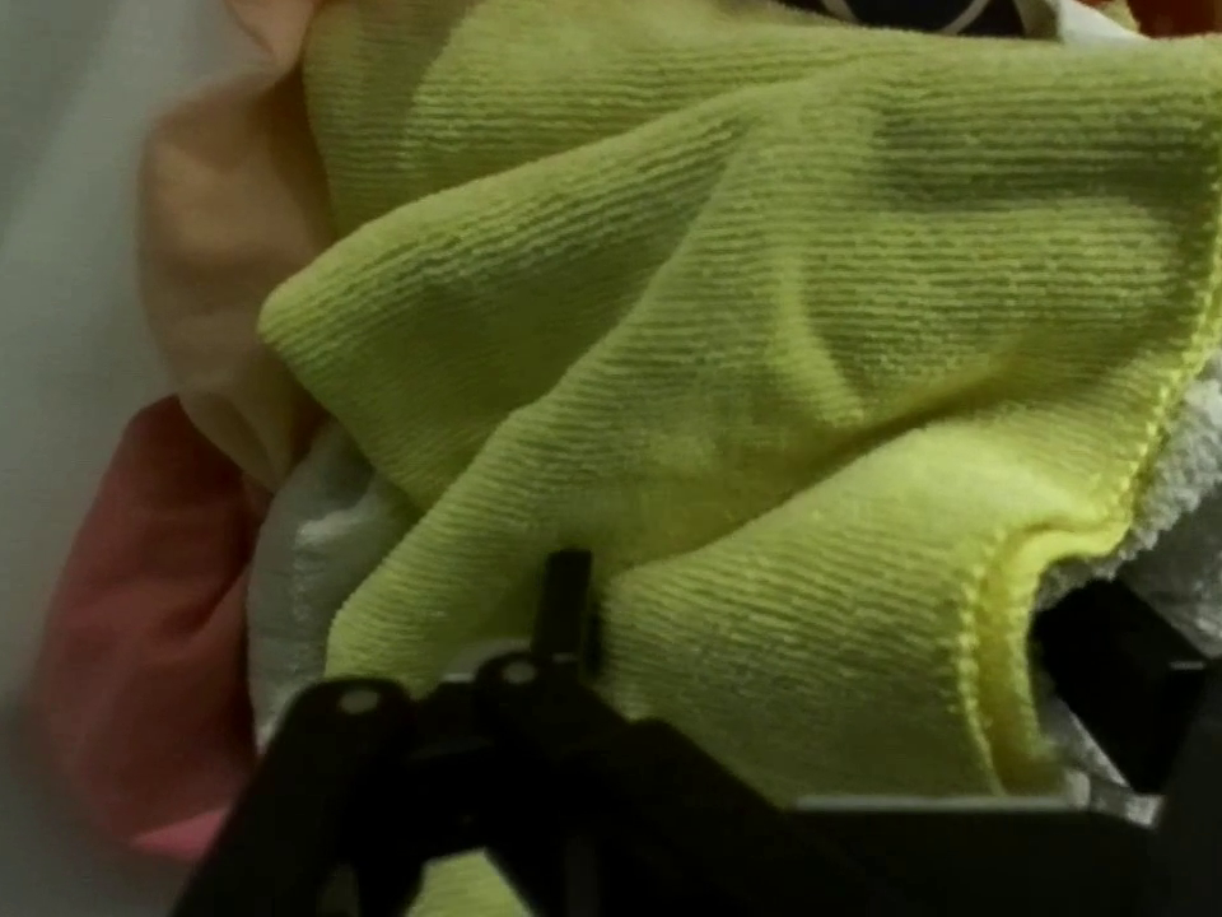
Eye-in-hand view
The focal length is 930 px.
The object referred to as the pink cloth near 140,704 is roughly 8.8 centimeters long.
